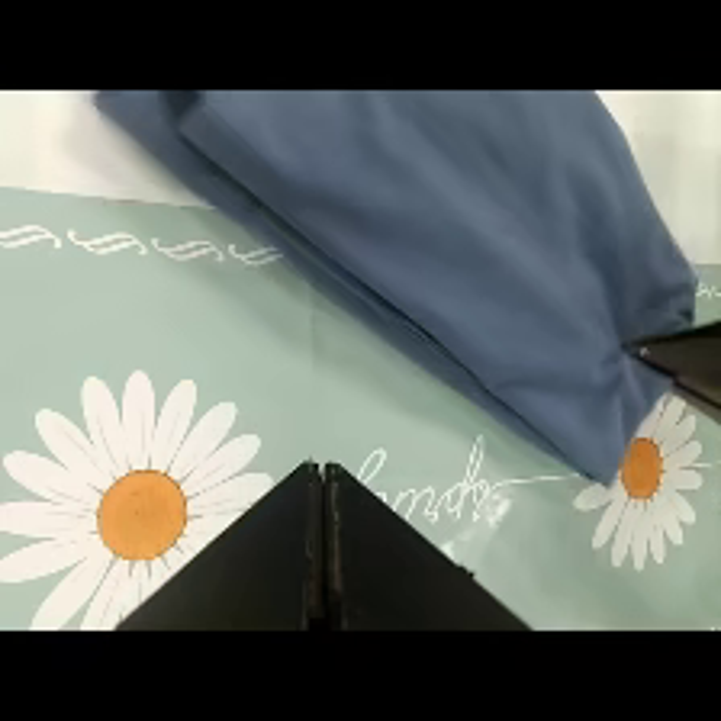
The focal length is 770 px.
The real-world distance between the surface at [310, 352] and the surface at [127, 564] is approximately 12.5 cm.
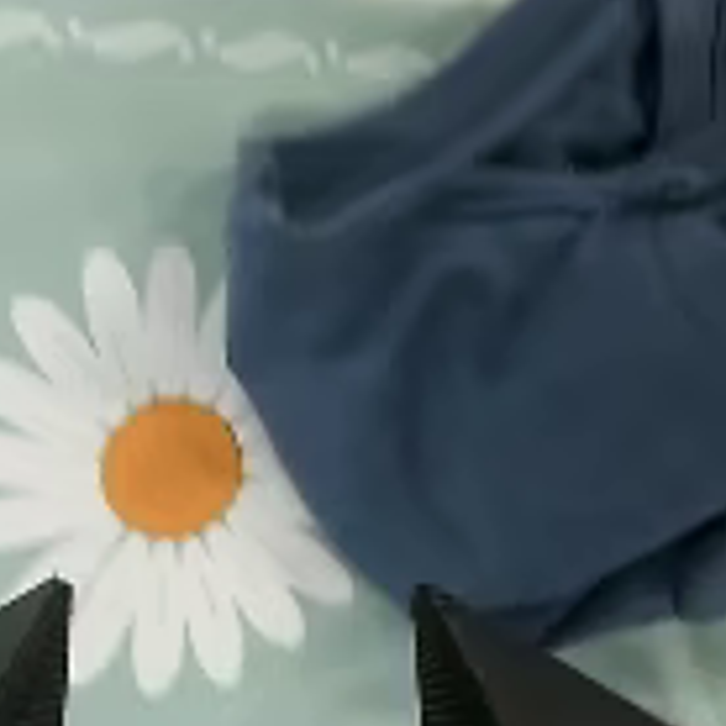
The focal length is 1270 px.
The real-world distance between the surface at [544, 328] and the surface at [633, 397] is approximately 3.1 cm.
